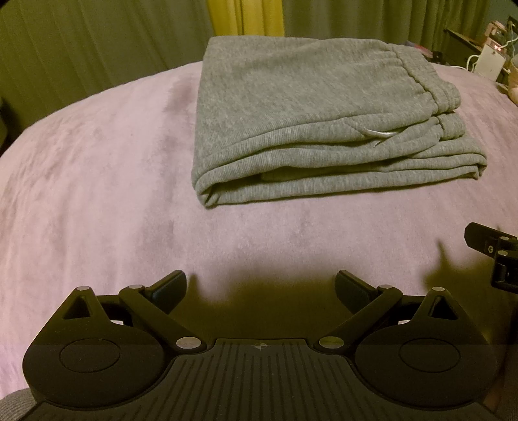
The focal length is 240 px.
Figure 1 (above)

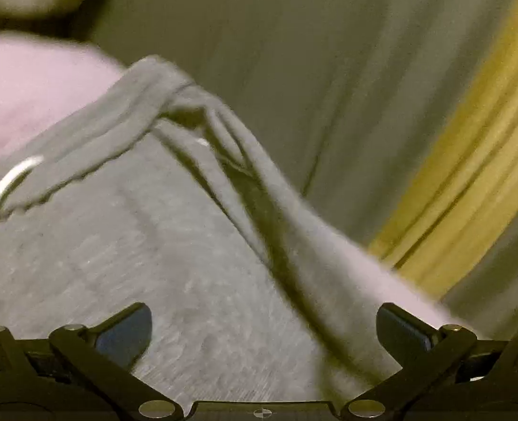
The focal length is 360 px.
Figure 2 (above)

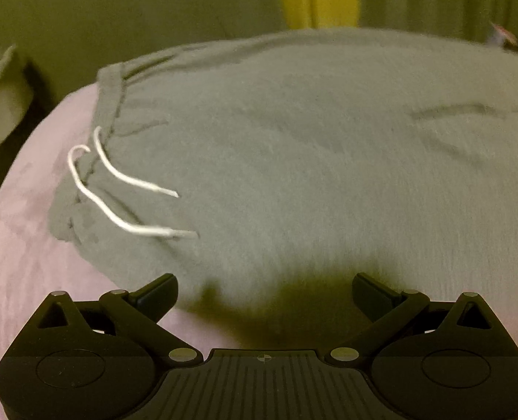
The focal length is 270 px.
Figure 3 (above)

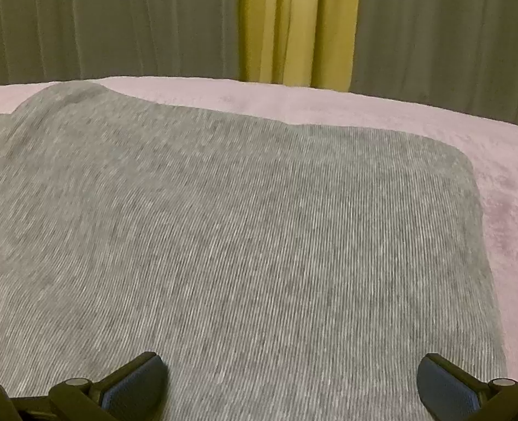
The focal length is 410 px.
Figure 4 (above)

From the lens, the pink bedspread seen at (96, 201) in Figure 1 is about 23.0 centimetres away.
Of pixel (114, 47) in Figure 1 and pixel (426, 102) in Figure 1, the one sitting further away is pixel (114, 47) in Figure 1.
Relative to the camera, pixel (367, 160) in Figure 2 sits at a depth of 94.6 centimetres.
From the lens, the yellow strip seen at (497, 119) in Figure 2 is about 76.8 centimetres away.
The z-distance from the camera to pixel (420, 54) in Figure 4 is 108.1 centimetres.
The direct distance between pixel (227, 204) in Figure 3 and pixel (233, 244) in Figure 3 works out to 3.4 centimetres.
